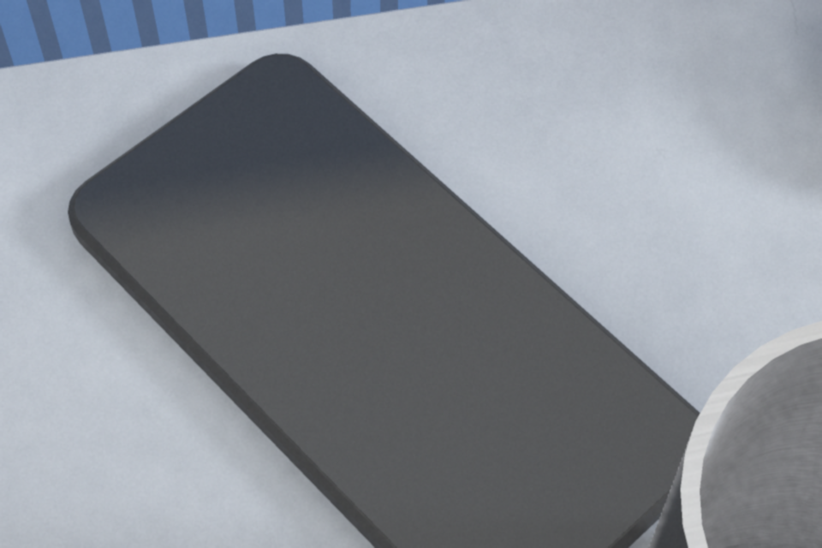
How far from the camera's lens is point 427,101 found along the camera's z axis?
43.3 centimetres

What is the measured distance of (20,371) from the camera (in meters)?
0.393

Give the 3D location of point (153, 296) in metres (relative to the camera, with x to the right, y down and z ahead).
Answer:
(-0.061, 0.005, 0.394)

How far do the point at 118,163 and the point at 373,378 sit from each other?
0.287 ft

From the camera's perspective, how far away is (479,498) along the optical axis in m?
0.369

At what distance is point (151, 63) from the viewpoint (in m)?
0.438

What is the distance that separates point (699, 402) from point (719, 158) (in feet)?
0.229

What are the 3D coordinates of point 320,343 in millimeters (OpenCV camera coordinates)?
(-21, 16, 388)

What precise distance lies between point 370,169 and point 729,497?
12.7cm

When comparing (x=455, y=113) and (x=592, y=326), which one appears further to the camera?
(x=455, y=113)

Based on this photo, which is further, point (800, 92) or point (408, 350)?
point (800, 92)

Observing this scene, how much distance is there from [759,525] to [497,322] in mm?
77

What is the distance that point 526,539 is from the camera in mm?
365

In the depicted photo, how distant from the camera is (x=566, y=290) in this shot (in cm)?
40.5

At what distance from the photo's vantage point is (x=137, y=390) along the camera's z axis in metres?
0.391

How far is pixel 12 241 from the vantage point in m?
0.411

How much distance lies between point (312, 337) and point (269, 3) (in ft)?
1.719

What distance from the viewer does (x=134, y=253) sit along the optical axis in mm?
400

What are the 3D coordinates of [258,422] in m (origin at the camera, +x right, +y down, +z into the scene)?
(-0.035, 0.034, 0.382)

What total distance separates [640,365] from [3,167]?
0.551 feet
